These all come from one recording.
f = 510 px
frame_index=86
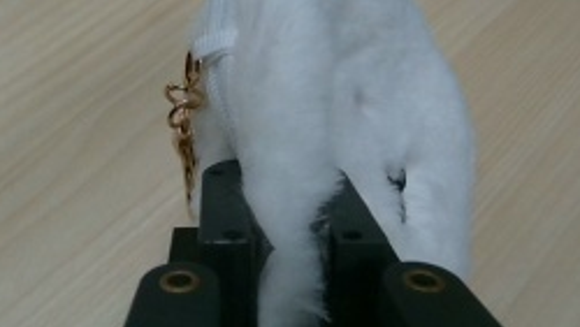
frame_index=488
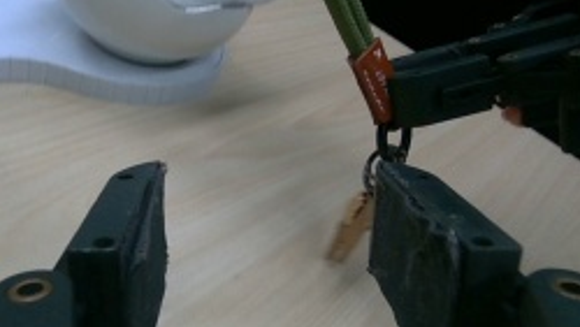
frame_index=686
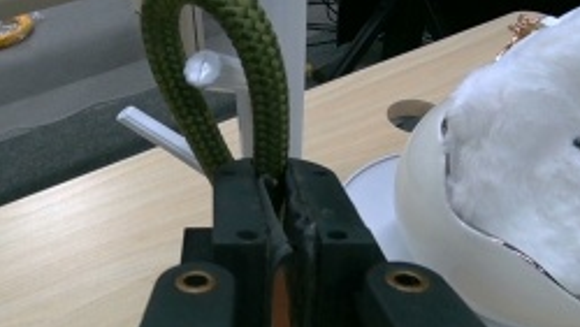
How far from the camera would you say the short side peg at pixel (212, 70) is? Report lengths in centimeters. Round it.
11 centimeters

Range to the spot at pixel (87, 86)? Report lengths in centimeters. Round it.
162 centimeters

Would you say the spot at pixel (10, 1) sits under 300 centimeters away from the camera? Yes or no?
Yes

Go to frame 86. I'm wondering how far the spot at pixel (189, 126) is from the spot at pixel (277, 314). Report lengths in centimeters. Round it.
9 centimeters

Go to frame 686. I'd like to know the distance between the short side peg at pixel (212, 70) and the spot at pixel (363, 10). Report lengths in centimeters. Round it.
144 centimeters

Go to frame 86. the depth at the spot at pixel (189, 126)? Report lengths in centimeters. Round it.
16 centimeters

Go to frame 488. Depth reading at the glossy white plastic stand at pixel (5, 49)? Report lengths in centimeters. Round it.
27 centimeters

